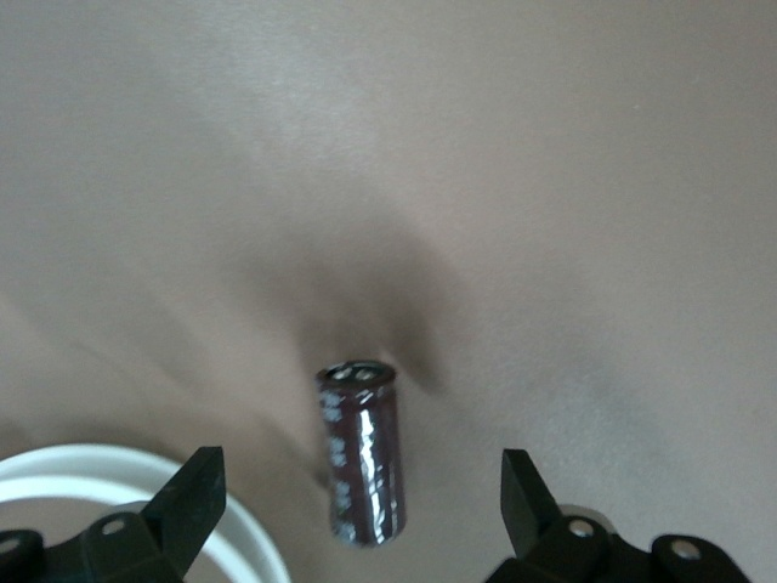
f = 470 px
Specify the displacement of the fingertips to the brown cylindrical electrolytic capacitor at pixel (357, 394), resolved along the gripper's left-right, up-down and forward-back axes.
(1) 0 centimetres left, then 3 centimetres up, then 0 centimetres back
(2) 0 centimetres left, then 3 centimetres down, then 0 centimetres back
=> (1)
